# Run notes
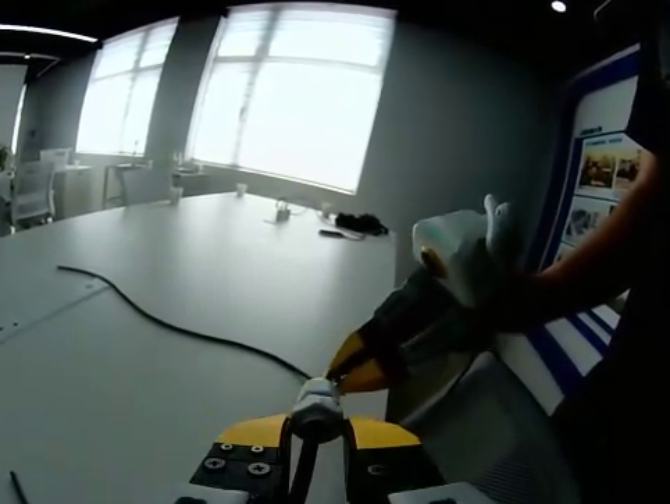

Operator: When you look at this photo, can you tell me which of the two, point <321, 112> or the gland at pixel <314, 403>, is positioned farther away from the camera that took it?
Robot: point <321, 112>
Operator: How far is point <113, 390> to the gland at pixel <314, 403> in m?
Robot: about 0.33 meters
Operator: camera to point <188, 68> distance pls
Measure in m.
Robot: about 2.62 meters
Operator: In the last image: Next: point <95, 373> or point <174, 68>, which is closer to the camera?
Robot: point <95, 373>
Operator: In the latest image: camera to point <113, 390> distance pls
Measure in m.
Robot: about 0.26 meters
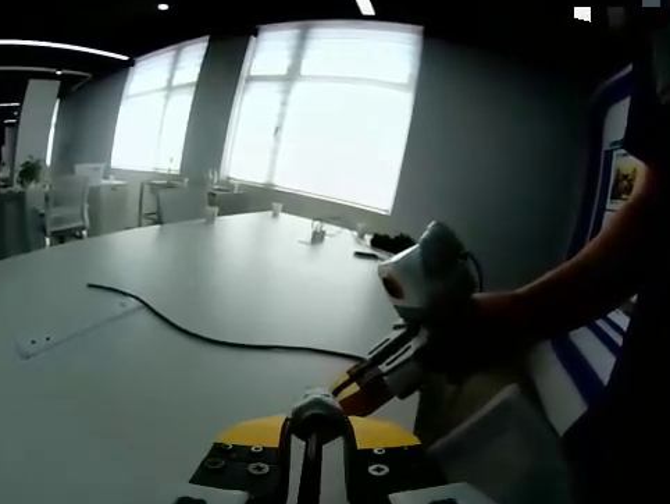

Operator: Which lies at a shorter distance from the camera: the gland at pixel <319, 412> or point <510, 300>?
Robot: the gland at pixel <319, 412>
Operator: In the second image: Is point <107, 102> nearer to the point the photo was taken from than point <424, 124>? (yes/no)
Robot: no
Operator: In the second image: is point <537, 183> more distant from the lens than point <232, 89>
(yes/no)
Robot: no
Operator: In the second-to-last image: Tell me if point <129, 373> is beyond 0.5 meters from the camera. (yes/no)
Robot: no
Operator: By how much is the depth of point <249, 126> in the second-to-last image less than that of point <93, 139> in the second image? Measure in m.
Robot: 1.26 meters
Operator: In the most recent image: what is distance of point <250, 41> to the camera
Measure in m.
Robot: about 2.74 meters
